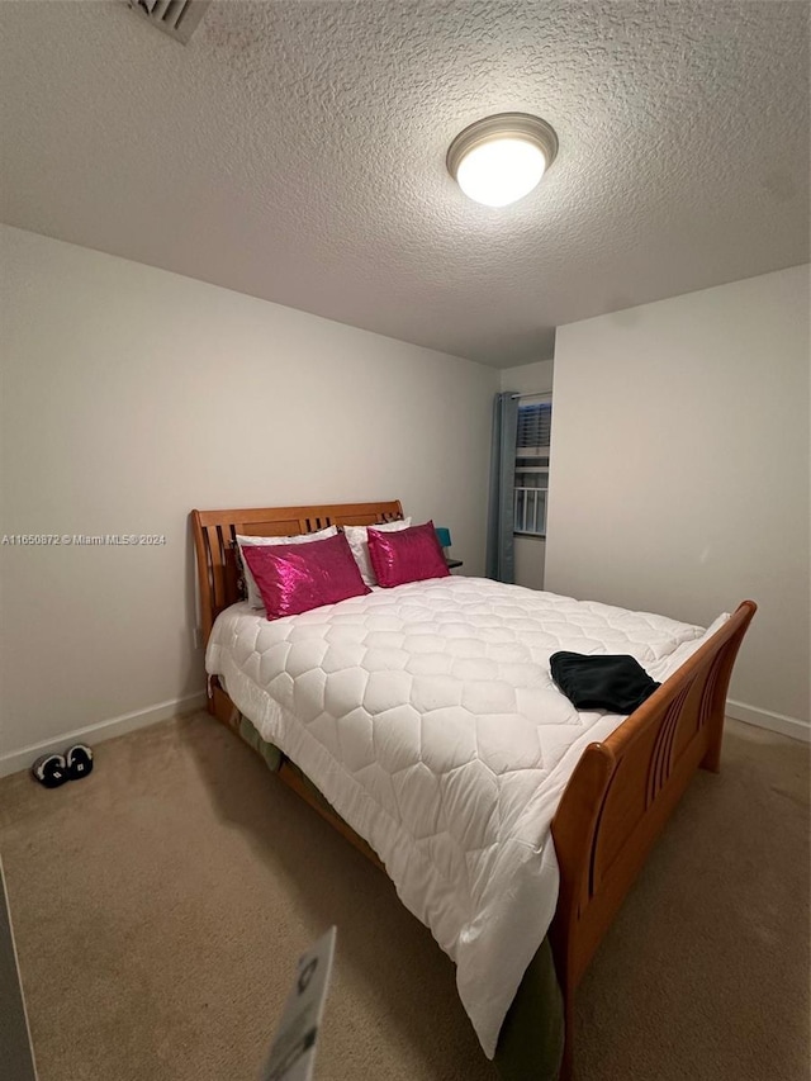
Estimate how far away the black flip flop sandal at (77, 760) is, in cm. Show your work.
Endpoints: (79, 743), (79, 780)
Real span ~ 17.1 cm
Apparent span = 780 - 743 = 37 px
Focal length ~ 440 px
Distance from the camera = focal length * real span / apparent span = 440 * 17.1 / 37 = 203.4 cm
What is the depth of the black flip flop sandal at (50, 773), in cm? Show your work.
Endpoints: (31, 771), (68, 771)
Real span ~ 17.0 cm
Apparent span = 68 - 31 = 37 px
Distance from the camera = focal length * real span / apparent span = 440 * 17.0 / 37 = 202.2 cm
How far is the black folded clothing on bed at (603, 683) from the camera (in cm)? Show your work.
Endpoints: (551, 678), (659, 685)
Real span ~ 35.8 cm
Apparent span = sqrt((659 - 551)**2 + (685 - 678)**2) = 108 px
Distance from the camera = focal length * real span / apparent span = 440 * 35.8 / 108 = 145.9 cm
